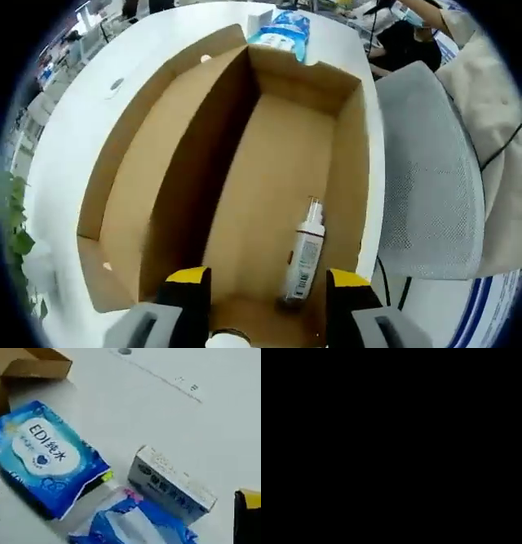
**Question:** How far away does the small white carton at (171, 483) sit from the point where this was shot?
Options: 11.2 centimeters | 24.3 centimeters | 5.2 centimeters
**Answer:** 24.3 centimeters

**Question:** Tell me the distance from the camera to the blue wet-wipe pack at (46, 454).
Options: 6.4 centimeters | 26.4 centimeters | 13.0 centimeters
**Answer:** 26.4 centimeters

**Question:** Can you estimate how far the blue tissue pack at (134, 541) is from the blue wet-wipe pack at (46, 454)?
Options: 15.9 centimeters | 29.6 centimeters
**Answer:** 15.9 centimeters

**Question:** Of pixel (12, 468) and the blue tissue pack at (134, 541), which sits deeper in the scene?
Options: pixel (12, 468) | the blue tissue pack at (134, 541)
**Answer:** pixel (12, 468)

**Question:** I need to know: is the white table at (191, 408) over 80 centimeters from the camera?
Options: Yes | No
**Answer:** No

